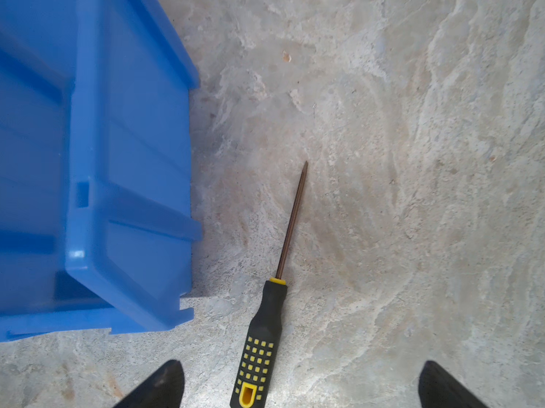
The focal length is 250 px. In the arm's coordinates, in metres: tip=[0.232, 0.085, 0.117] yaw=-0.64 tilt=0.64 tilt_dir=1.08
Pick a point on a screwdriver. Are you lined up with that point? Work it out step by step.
Screwdriver: pixel (249, 394)
Where the gripper would land if it went straight down: (310, 317)
Gap right in the image: about -0.042 m
Gap up in the image: about -0.045 m
Image right, in the arm's axes = (cos(yaw), sin(yaw)) = (cos(-0.64), sin(-0.64)) = (0.802, -0.597)
Image up, in the arm's axes = (-sin(yaw), cos(yaw)) = (0.597, 0.802)
Move = gap right * image right + gap up * image up = -0.042 * (0.802, -0.597) + (-0.045) * (0.597, 0.802) = (-0.061, -0.011) m
Goal = tip + move = (0.232, 0.085) + (-0.061, -0.011) = (0.171, 0.074) m
Length of the move = sqrt((-0.061)^2 + (-0.011)^2) = 0.062 m
Lined up (within 0.02 m)? 0.062 >= 0.02, so no
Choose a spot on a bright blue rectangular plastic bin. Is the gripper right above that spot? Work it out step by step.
Bright blue rectangular plastic bin: pixel (79, 231)
Where the gripper would land if it went straight down: (310, 317)
Gap right in the image: about -0.092 m
Gap up in the image: about 0.051 m
Image right, in the arm's axes = (cos(yaw), sin(yaw)) = (cos(-0.64), sin(-0.64)) = (0.802, -0.597)
Image up, in the arm's axes = (-sin(yaw), cos(yaw)) = (0.597, 0.802)
Move = gap right * image right + gap up * image up = -0.092 * (0.802, -0.597) + 0.051 * (0.597, 0.802) = (-0.043, 0.096) m
Goal = tip + move = (0.232, 0.085) + (-0.043, 0.096) = (0.189, 0.181) m
Length of the move = sqrt((-0.043)^2 + 0.096^2) = 0.105 m
Lined up (within 0.02 m)? 0.105 >= 0.02, so no
